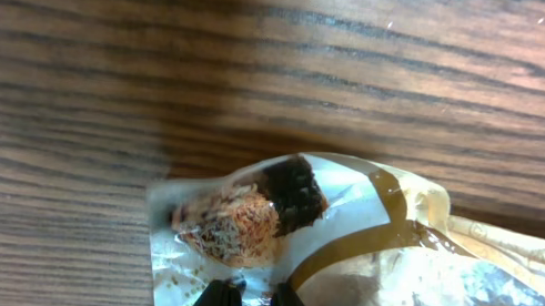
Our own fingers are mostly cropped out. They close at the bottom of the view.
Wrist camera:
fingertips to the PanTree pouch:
2.4 inches
